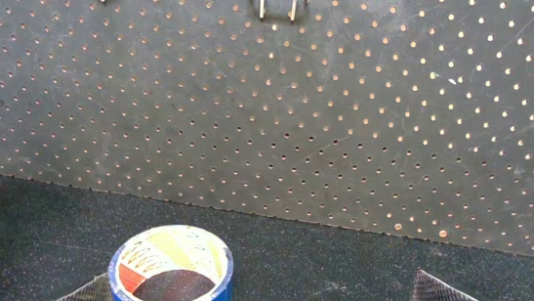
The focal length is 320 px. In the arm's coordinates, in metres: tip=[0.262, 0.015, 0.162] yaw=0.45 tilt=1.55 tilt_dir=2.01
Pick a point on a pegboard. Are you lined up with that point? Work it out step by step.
Pegboard: pixel (372, 117)
Going straight down, the gripper lands: below the image
Gap right in the image ~ 0.108 m
Gap up in the image ~ 0.238 m
Image right, in the arm's axes = (cos(yaw), sin(yaw)) = (cos(0.45), sin(0.45)) = (0.900, 0.435)
Image up, in the arm's axes = (-sin(yaw), cos(yaw)) = (-0.435, 0.900)
Move = gap right * image right + gap up * image up = 0.108 * (0.900, 0.435) + 0.238 * (-0.435, 0.900) = (-0.006, 0.261) m
Target = tip + move = (0.262, 0.015) + (-0.006, 0.261) = (0.256, 0.276) m
Distance to move = sqrt((-0.006)**2 + 0.261**2) = 0.261 m
Lined up (within 0.02 m)? 0.261 >= 0.02, so no
